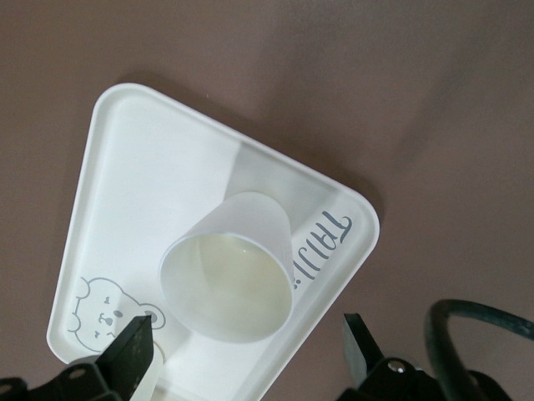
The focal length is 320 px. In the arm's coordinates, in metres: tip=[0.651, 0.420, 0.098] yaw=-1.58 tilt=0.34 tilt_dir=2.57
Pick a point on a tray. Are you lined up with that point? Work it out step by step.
Tray: pixel (126, 159)
Going straight down, the gripper lands at: (276, 230)
Gap right in the image ≈ -0.115 m
Gap up in the image ≈ 0.055 m
Image right, in the arm's axes = (cos(yaw), sin(yaw)) = (cos(-1.58), sin(-1.58)) = (-0.009, -1.000)
Image up, in the arm's axes = (-sin(yaw), cos(yaw)) = (1.000, -0.009)
Move = gap right × image right + gap up × image up = -0.115 × (-0.009, -1.000) + 0.055 × (1.000, -0.009) = (0.056, 0.115) m
Target = tip + move = (0.651, 0.420) + (0.056, 0.115) = (0.707, 0.535) m
Distance to move = √(0.056² + 0.115²) = 0.128 m
Lined up (within 0.02 m)? 0.128 ≥ 0.02, so no
